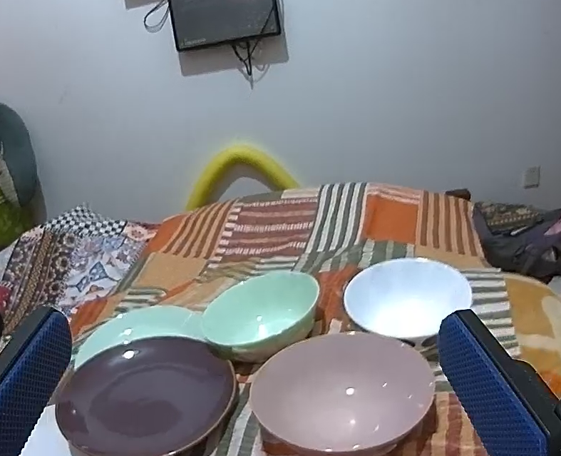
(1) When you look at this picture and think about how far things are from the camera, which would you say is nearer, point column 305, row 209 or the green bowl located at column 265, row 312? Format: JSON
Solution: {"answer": "green bowl located at column 265, row 312"}
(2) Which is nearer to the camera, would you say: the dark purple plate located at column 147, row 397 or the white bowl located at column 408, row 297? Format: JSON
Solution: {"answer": "dark purple plate"}
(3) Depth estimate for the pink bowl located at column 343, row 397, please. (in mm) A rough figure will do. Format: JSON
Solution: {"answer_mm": 400}
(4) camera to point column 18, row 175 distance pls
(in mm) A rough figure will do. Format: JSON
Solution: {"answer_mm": 1601}
